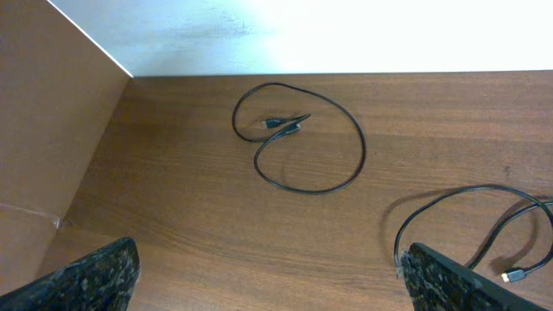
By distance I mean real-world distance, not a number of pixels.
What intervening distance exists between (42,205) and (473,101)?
90.1cm

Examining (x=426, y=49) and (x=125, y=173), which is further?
(x=125, y=173)

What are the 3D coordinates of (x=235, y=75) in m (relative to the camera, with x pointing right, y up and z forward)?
(-0.104, 0.200, 0.697)

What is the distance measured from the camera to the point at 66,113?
640 millimetres

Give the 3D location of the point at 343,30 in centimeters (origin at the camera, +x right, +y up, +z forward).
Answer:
(12.3, 23.2, 51.8)

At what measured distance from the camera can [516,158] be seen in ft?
1.484

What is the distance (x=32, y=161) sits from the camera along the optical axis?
0.582 metres

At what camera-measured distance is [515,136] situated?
0.467 metres

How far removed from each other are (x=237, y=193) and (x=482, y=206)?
420mm

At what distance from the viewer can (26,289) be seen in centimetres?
5.9

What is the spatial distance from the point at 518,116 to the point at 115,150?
2.794 ft

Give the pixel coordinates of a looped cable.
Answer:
(363, 147)

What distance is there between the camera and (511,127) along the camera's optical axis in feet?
1.554

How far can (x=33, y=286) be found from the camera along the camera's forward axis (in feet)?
0.201

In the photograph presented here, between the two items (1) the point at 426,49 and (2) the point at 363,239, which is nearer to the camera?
(2) the point at 363,239

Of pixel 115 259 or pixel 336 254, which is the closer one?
pixel 115 259

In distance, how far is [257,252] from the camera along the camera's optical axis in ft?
1.640

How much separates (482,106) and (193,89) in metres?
0.626
